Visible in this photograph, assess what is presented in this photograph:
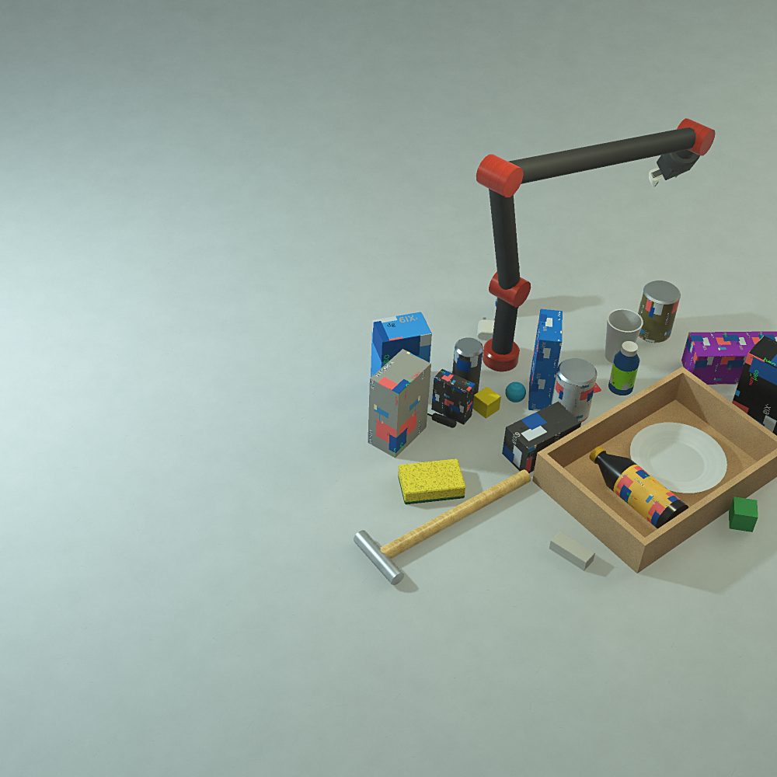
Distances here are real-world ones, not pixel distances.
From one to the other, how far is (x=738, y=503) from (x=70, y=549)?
1153 mm

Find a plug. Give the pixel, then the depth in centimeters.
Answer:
(486,329), 247.0 centimeters

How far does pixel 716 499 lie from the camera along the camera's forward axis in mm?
2100

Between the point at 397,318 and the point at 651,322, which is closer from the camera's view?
the point at 397,318

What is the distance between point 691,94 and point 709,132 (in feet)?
3.08

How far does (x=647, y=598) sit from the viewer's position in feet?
6.66

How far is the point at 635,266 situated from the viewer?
2.67 metres

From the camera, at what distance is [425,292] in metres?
2.58

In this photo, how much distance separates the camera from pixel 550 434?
7.199 ft

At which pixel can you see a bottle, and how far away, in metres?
(638, 488), 2.123 metres

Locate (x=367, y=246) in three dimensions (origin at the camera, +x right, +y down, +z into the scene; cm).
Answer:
(-4.5, -31.3, 269.2)

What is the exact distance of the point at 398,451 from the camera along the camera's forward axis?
7.336 feet

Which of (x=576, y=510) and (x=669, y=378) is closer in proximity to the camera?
(x=576, y=510)

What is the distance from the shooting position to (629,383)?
7.734ft

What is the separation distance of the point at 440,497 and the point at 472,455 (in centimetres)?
12.8

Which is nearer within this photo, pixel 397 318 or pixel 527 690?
pixel 527 690

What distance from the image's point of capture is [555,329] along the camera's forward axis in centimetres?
223.5

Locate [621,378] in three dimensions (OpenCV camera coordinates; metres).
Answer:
(0.448, -0.019, 2.349)

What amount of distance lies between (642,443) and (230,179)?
118.7cm
